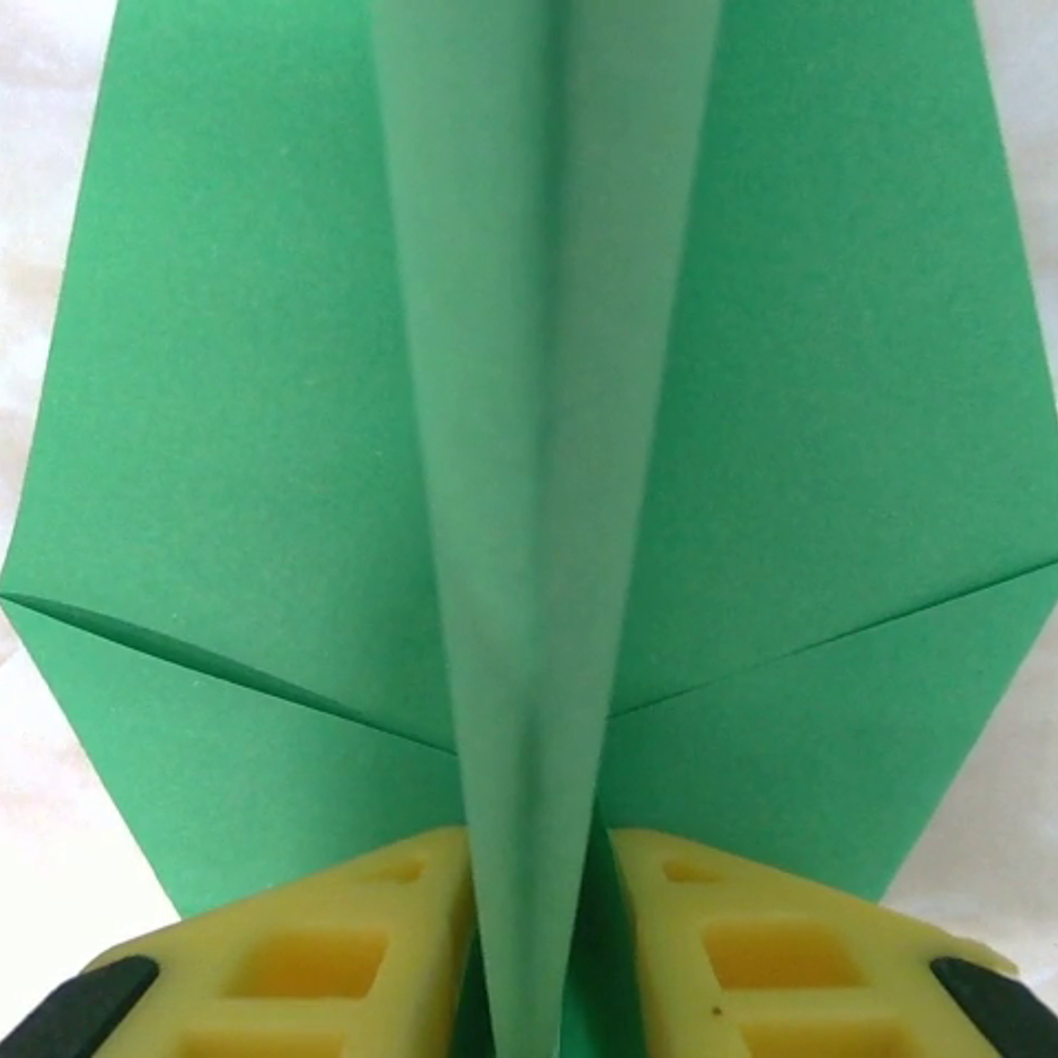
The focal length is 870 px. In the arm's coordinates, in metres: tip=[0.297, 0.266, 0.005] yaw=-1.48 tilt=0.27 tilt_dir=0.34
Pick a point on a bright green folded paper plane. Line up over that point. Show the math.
Bright green folded paper plane: at (785, 439)
Where the gripper would land: (548, 865)
Offset right in the image ≈ 0.021 m
Offset up in the image ≈ 0.046 m
Image right, in the arm's axes = (cos(yaw), sin(yaw)) = (cos(-1.48), sin(-1.48)) = (0.091, -0.996)
Image up, in the arm's axes = (-sin(yaw), cos(yaw)) = (0.996, 0.091)
Move = offset right × image right + offset up × image up = 0.021 × (0.091, -0.996) + 0.046 × (0.996, 0.091) = (0.048, -0.017) m
Goal = tip + move = (0.297, 0.266) + (0.048, -0.017) = (0.345, 0.249) m
Distance to move = √(0.048² + (-0.017)²) = 0.051 m
Lined up to begin with (within 0.02 m)? 0.051 ≥ 0.02, so no
